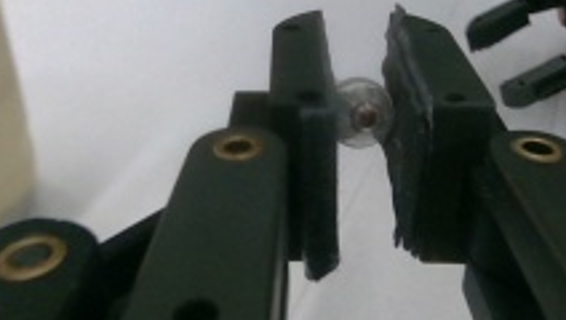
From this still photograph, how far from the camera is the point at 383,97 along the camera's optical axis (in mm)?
106

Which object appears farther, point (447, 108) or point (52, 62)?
point (52, 62)

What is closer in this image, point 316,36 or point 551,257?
point 551,257

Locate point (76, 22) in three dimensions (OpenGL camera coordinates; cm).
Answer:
(-13.2, 8.8, -37.2)

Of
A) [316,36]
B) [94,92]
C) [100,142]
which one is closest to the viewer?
[316,36]

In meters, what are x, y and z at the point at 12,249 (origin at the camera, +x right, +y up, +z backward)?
(-0.029, -0.010, -0.066)

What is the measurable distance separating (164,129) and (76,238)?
0.260m

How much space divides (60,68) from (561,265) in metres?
0.331

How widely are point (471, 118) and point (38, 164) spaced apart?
258mm

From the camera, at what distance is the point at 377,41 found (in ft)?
1.326

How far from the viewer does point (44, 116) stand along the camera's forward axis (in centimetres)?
31.7

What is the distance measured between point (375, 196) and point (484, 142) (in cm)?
22.6

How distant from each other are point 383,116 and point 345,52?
11.59 inches

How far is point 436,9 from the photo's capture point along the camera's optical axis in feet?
1.450

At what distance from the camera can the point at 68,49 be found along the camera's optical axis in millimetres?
354

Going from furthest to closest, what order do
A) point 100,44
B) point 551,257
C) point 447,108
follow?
1. point 100,44
2. point 447,108
3. point 551,257

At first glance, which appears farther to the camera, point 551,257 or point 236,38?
point 236,38

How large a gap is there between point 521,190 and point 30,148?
0.792 ft

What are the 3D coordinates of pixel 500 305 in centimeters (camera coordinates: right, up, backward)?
(3.1, -2.1, -8.2)

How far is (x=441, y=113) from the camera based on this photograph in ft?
0.280

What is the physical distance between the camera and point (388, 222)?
0.301m

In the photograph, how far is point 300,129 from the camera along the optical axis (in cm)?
8.8

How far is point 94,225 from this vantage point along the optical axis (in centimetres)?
27.7
